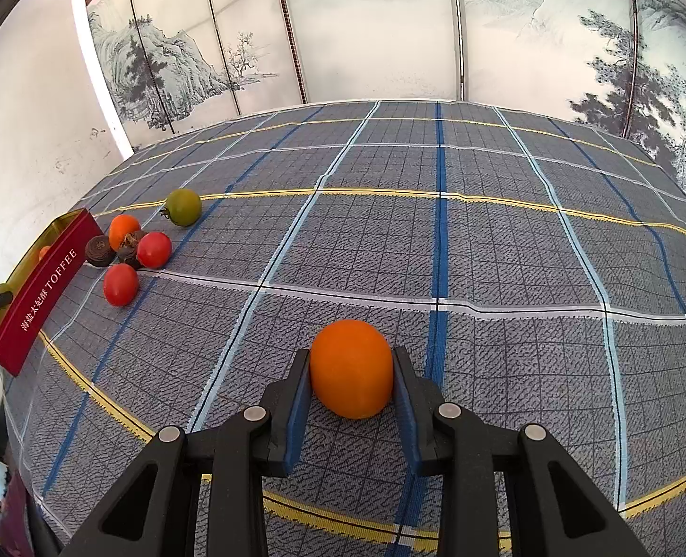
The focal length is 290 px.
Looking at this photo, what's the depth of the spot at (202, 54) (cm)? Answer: roughly 90.3 centimeters
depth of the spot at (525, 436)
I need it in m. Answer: roughly 0.058 meters
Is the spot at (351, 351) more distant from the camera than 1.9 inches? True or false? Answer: true
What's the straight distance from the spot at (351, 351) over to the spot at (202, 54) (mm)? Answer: roughly 1454 millimeters
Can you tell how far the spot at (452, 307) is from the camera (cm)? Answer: roughly 14.2 centimeters
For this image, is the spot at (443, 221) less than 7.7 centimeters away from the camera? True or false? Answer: false
